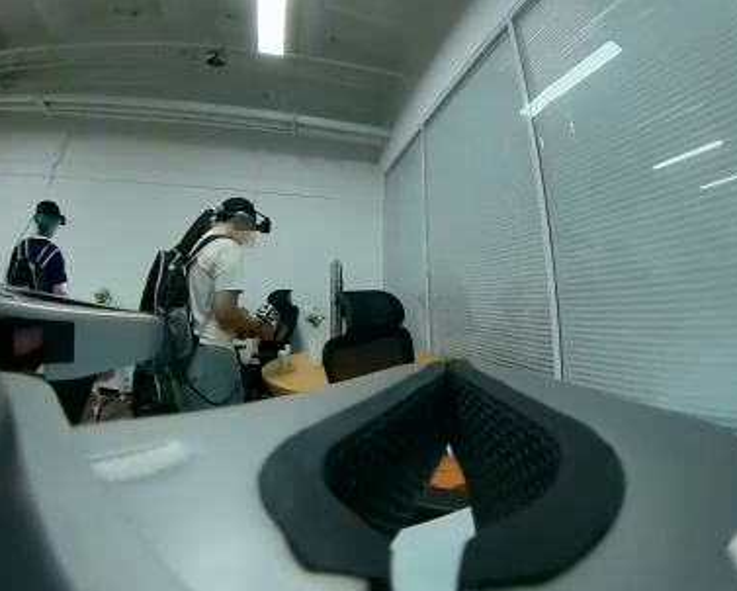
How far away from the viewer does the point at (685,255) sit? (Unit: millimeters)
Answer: Approximately 463 mm
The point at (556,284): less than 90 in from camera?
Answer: Yes
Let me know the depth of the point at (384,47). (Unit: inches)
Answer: Approximately 99.8 in
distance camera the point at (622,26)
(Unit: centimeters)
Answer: Approximately 43.4 cm
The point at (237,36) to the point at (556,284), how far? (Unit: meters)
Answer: Approximately 3.929 m
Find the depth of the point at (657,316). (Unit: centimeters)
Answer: Approximately 56.1 cm
